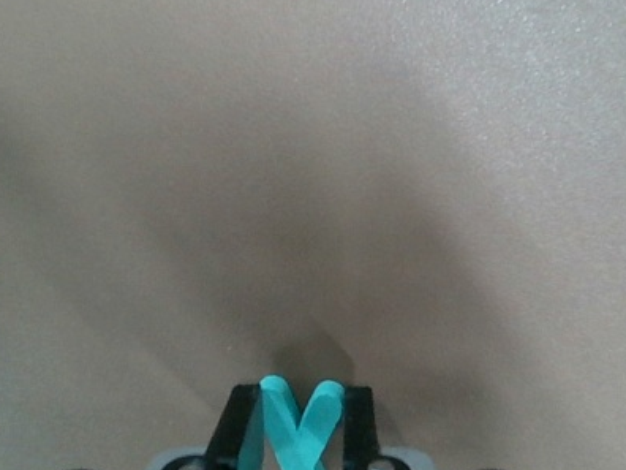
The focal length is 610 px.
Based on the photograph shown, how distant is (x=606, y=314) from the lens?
0.152 m

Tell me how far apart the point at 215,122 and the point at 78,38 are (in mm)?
40

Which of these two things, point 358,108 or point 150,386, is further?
point 150,386

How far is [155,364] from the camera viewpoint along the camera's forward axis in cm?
16.9

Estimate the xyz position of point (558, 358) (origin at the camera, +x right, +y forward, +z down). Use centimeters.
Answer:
(6.3, 15.6, 3.1)

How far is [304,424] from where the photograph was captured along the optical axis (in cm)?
16.1

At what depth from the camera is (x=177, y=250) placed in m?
0.161

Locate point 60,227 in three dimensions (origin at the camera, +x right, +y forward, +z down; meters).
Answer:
(-0.066, 0.163, -0.002)

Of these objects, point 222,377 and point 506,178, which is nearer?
point 506,178

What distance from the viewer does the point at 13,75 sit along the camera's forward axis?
156mm

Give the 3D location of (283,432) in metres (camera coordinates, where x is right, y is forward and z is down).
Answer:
(-0.007, 0.161, 0.050)

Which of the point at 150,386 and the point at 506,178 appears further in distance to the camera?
the point at 150,386

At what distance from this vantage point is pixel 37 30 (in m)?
0.152

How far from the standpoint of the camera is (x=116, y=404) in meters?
0.173

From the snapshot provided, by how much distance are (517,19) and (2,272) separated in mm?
148

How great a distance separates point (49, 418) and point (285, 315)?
7.4cm

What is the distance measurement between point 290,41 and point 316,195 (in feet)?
0.125

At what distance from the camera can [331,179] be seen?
152mm

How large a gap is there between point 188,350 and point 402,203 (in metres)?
0.069

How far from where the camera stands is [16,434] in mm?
179

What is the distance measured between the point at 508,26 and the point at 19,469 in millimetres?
178
